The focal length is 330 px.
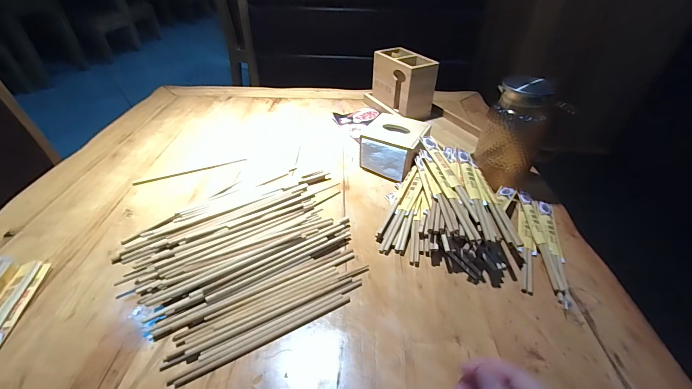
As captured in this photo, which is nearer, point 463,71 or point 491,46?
point 491,46

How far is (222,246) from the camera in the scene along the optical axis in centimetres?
51.1

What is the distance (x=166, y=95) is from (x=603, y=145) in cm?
171.4

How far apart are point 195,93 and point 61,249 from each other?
0.71m

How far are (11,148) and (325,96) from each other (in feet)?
3.29

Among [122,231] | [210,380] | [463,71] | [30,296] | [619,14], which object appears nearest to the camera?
[210,380]

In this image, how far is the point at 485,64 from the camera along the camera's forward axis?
5.424 feet

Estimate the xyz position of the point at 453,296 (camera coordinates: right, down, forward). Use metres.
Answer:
(0.161, 0.152, 0.487)

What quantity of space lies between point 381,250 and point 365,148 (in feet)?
0.83

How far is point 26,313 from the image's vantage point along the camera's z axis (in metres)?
0.46

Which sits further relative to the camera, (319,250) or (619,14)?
(619,14)

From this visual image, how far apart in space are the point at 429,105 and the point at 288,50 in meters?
1.21

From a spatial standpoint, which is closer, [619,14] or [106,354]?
[106,354]

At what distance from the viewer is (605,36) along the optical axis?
1.21m

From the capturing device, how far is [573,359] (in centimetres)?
41.1

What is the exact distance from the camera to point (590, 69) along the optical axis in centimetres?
130.2

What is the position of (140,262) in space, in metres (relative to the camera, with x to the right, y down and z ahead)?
(-0.320, 0.106, 0.507)

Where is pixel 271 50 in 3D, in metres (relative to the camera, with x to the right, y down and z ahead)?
(-0.415, -0.805, 1.815)

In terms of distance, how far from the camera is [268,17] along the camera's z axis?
169.5cm

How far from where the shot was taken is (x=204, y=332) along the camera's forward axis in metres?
0.43

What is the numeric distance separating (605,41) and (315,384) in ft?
5.00

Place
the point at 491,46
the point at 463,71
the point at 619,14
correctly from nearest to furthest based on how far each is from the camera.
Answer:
the point at 619,14, the point at 491,46, the point at 463,71

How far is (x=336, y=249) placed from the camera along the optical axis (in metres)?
0.55
